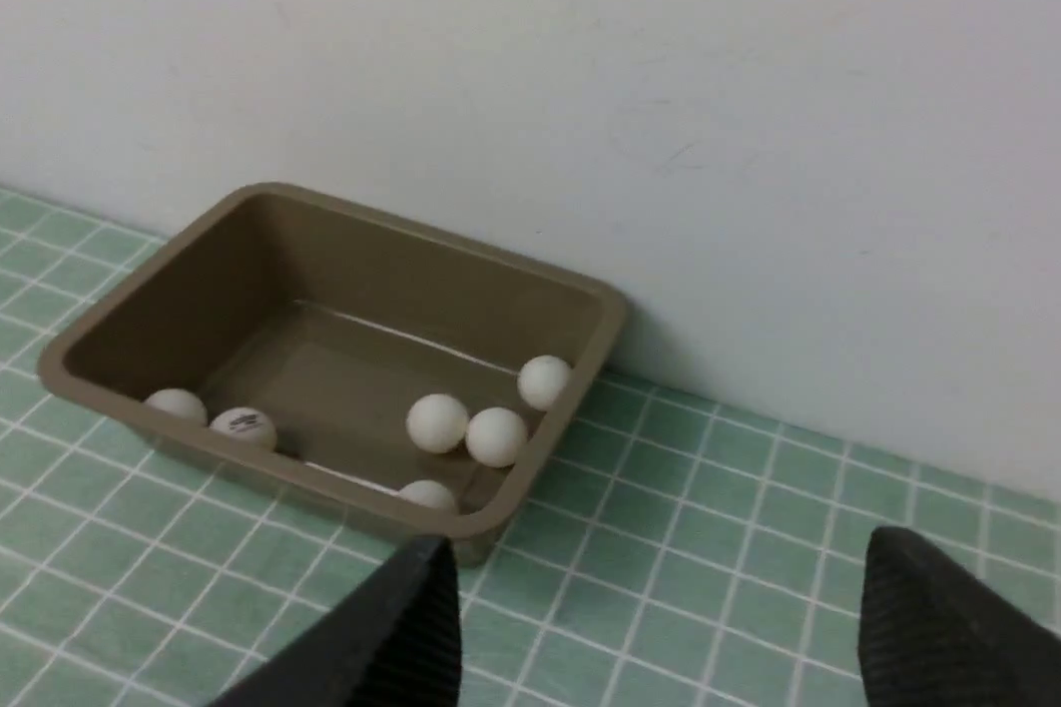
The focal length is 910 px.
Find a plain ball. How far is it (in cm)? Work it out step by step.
Location: (438, 413)
Edges: (415, 444), (458, 402)
Apparent size = √((458 − 415)² + (444 − 402)²) = 60 px
Actual size ≈ 3.9 cm
Depth = focal length × actual size / apparent size = 910 × 3.9 / 60 = 59.1 cm
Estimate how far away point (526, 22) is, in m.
0.513
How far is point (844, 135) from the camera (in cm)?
49.3
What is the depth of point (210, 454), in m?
0.492
